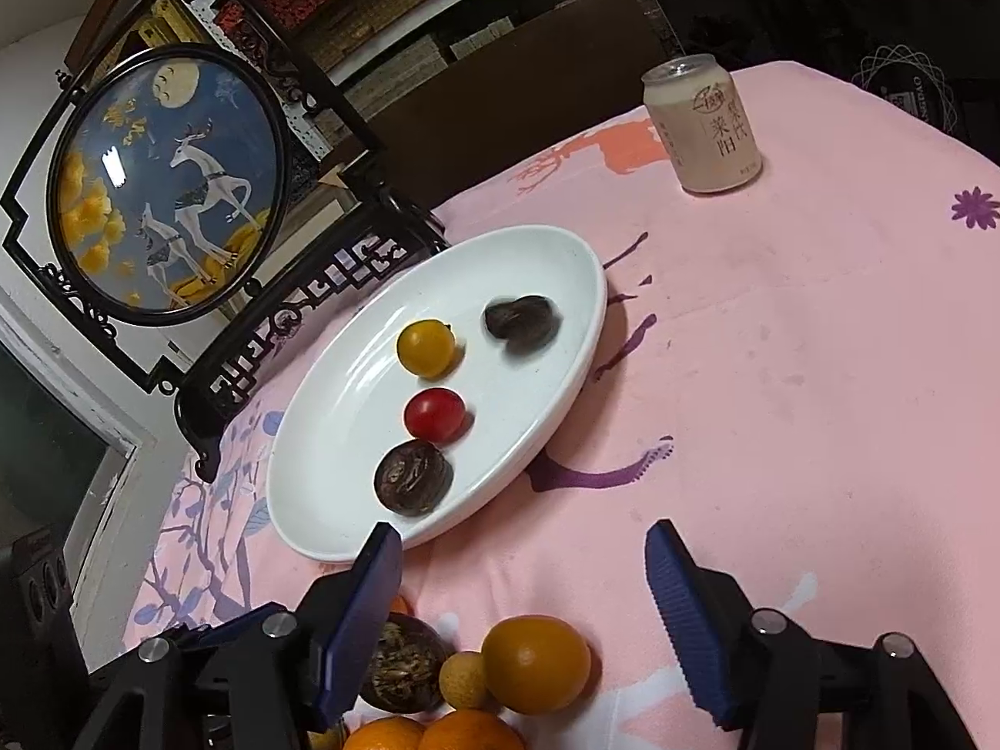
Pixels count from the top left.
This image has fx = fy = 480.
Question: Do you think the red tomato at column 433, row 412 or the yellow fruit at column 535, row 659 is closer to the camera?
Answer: The yellow fruit.

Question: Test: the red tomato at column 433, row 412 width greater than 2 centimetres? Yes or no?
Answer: Yes.

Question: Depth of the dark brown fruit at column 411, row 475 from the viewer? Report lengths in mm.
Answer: 224 millimetres.

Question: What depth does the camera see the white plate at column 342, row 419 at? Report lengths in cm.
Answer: 33.7 centimetres.

